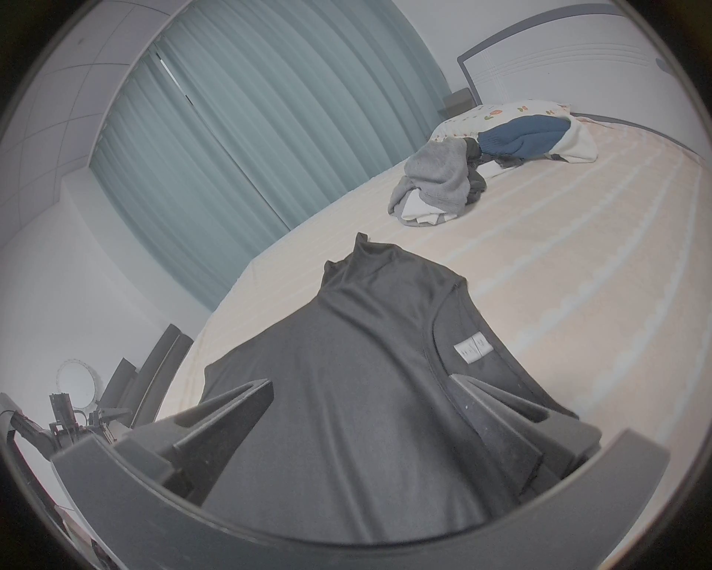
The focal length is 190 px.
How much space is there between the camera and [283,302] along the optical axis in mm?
461

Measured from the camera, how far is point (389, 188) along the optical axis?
688 millimetres

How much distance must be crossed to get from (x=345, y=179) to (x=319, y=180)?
0.201 metres

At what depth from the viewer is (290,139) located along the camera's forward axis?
1.150 meters

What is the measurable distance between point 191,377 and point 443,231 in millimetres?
821

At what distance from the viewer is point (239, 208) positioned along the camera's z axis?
4.681 ft

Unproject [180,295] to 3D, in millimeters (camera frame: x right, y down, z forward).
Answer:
(-2134, 120, 1839)

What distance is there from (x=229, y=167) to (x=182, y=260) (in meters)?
1.241

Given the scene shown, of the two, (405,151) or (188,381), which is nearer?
(188,381)

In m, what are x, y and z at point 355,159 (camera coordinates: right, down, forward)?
(0.002, -0.926, 1.262)

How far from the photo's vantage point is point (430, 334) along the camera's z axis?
0.626 ft

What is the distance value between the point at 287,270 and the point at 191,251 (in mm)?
1832

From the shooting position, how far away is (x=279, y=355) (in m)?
0.307

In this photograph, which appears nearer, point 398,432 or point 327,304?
point 398,432

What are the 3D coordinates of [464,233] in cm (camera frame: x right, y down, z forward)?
(17.5, -8.4, 27.8)

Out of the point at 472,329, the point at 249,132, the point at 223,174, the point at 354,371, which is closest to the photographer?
the point at 472,329

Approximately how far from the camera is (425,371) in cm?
16.8

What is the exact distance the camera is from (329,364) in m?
0.239

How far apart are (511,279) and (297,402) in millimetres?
296

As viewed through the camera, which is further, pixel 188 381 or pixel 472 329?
pixel 188 381

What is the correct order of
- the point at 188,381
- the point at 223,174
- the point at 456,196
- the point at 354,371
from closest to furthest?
the point at 354,371, the point at 456,196, the point at 188,381, the point at 223,174

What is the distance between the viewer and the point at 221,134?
1052 millimetres

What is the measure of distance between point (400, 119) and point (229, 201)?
59.61 inches
